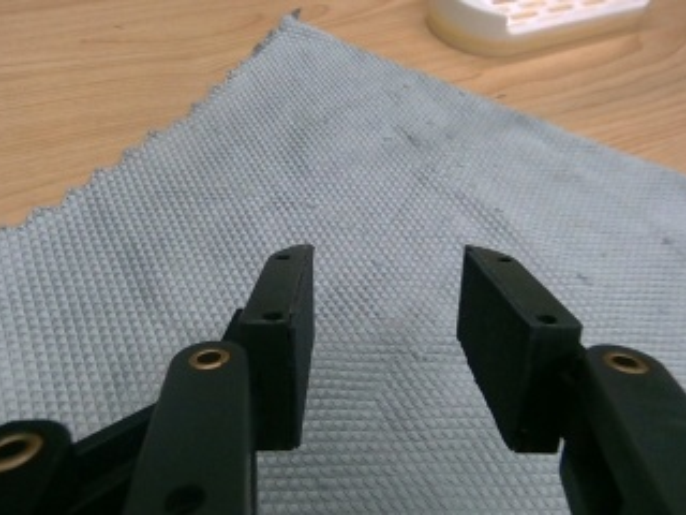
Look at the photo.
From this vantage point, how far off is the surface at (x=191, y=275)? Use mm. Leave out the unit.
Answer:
164
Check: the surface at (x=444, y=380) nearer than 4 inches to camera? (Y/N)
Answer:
N.
